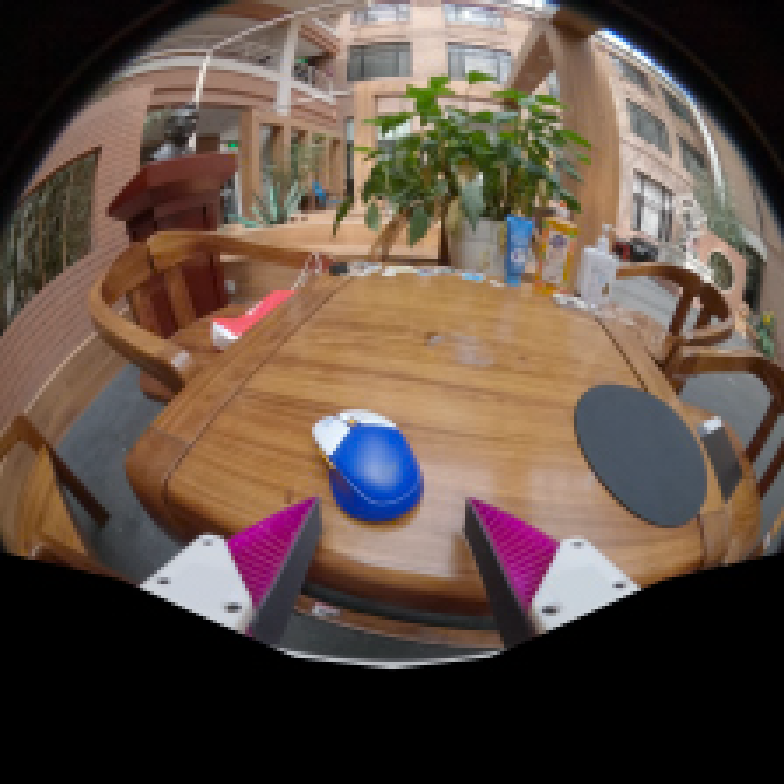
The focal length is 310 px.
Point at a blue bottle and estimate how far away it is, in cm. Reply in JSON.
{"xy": [523, 250], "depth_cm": 57.0}
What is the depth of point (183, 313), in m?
0.85
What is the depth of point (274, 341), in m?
0.40
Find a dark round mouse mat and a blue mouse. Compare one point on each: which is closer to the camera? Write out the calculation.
Dark round mouse mat: pixel (645, 453), depth ≈ 23.3 cm
Blue mouse: pixel (376, 470), depth ≈ 19.9 cm
Compare the depths: 19.9 < 23.3
Closer: blue mouse
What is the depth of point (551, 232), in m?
0.52
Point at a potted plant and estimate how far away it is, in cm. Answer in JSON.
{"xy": [474, 159], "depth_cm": 84.1}
